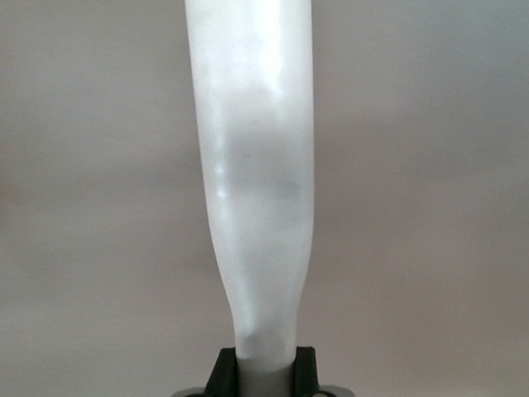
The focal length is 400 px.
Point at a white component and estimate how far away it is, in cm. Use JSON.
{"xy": [248, 23], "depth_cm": 13.0}
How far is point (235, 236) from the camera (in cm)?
14.9
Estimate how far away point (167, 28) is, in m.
0.289
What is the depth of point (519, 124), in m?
0.274
